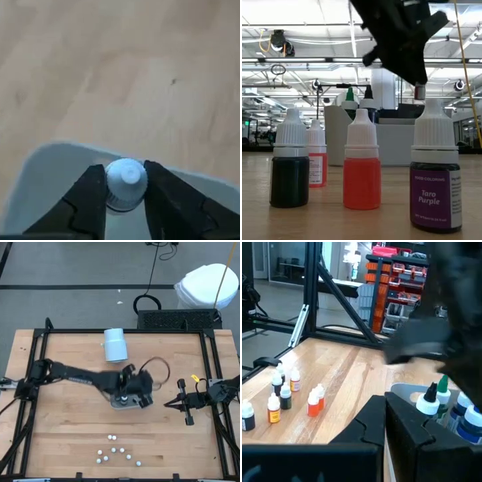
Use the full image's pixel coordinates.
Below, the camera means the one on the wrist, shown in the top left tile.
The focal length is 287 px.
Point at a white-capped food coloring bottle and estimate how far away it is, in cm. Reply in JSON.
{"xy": [124, 183], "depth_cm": 9.2}
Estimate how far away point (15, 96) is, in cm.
29.1
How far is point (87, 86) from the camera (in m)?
0.282
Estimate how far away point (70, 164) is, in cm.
18.8
